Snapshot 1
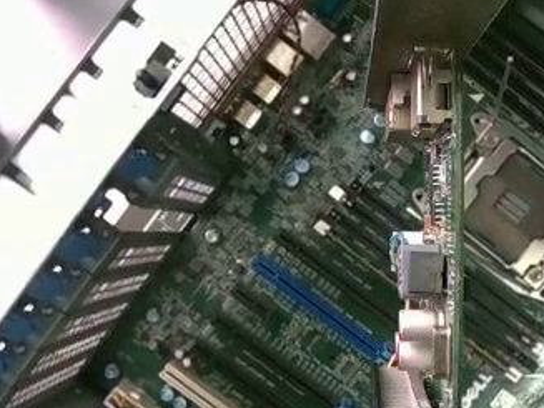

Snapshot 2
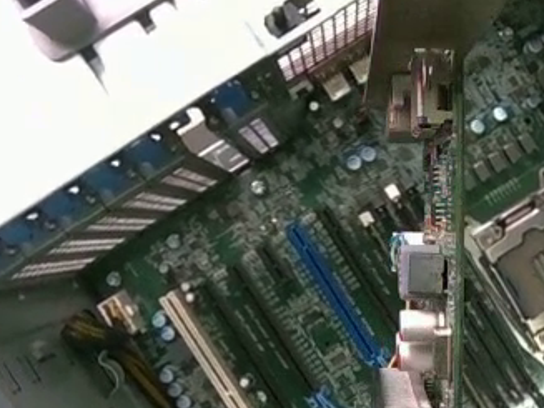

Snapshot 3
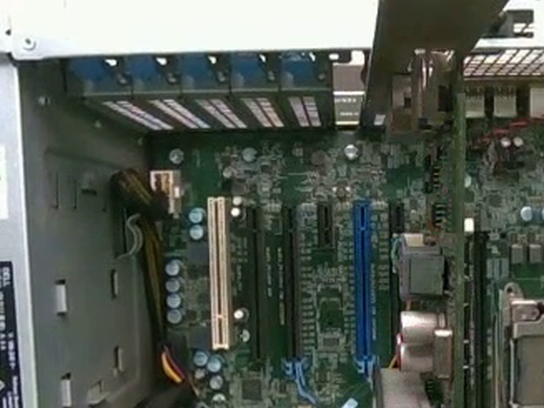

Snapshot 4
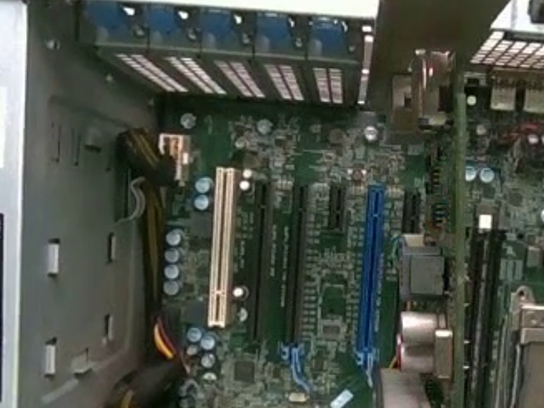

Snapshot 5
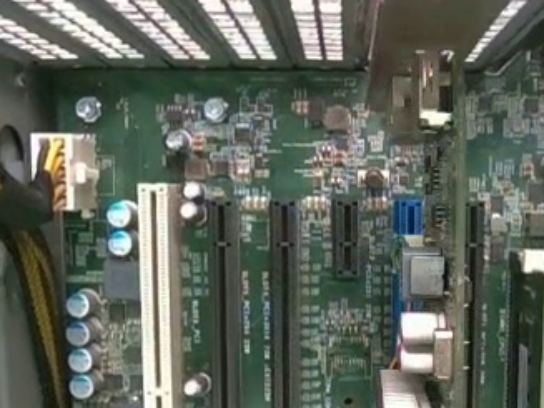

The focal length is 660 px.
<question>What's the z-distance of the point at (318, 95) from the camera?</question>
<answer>about 220 millimeters</answer>
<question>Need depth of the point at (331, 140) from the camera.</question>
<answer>about 219 millimeters</answer>
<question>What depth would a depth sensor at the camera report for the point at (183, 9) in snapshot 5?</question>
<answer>about 159 millimeters</answer>
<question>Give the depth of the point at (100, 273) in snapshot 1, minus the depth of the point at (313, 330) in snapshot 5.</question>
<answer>80 millimeters</answer>
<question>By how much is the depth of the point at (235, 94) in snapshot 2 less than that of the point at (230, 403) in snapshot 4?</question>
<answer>85 millimeters</answer>
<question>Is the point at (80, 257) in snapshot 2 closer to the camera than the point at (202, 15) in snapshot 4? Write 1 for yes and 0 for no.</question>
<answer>0</answer>
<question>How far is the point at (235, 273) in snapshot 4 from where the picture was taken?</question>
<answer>about 365 millimeters</answer>
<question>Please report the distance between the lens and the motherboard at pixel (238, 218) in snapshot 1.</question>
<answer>about 390 millimeters</answer>
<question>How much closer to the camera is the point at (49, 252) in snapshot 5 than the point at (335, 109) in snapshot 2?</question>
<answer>169 millimeters</answer>
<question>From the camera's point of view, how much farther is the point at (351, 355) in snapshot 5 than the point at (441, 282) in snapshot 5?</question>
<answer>about 87 millimeters</answer>
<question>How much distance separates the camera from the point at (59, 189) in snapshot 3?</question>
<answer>about 278 millimeters</answer>
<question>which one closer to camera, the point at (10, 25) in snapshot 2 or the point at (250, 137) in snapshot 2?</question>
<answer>the point at (250, 137) in snapshot 2</answer>
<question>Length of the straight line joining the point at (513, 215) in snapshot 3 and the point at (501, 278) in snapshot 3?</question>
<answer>about 37 millimeters</answer>
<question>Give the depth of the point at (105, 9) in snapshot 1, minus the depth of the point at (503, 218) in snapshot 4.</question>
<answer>71 millimeters</answer>
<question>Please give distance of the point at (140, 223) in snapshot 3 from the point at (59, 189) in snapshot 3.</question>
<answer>about 81 millimeters</answer>
